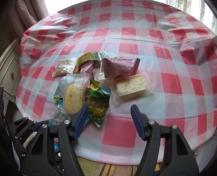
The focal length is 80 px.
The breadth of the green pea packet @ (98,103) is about 1.4 inches.
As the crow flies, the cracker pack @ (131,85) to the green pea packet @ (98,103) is 2.7 inches.
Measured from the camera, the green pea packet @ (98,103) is 5.0 inches away.
